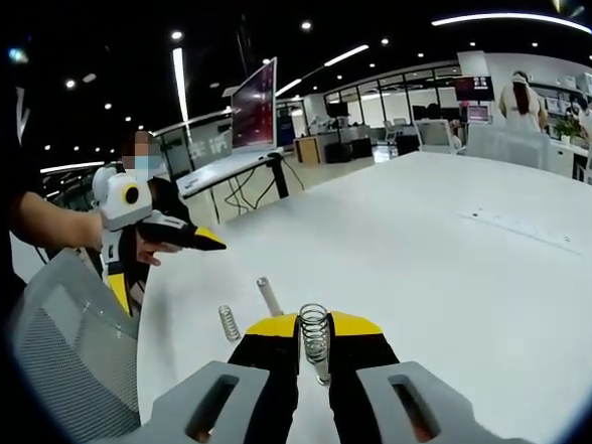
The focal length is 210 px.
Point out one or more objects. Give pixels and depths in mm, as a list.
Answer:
- held spring (315, 334): 114 mm

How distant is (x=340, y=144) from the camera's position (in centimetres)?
498.1

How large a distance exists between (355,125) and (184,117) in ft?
15.117

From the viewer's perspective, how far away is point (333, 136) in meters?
5.015

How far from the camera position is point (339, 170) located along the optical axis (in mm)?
4384

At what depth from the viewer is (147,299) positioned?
0.305 m

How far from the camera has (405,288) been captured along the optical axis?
0.219m

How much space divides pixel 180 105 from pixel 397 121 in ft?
18.353

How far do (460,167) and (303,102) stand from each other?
551.0 cm

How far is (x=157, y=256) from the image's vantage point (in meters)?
0.475

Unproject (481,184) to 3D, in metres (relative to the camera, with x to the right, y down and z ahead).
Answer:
(0.504, -0.102, 0.413)

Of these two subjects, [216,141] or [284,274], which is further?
[216,141]

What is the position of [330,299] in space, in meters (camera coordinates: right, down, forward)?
(0.040, 0.092, 0.238)

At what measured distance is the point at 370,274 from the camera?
10.22 inches

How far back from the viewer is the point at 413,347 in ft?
0.485

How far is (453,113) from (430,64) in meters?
1.531

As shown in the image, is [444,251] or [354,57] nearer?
[444,251]

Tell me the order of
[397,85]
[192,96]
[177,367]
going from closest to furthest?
[177,367]
[192,96]
[397,85]
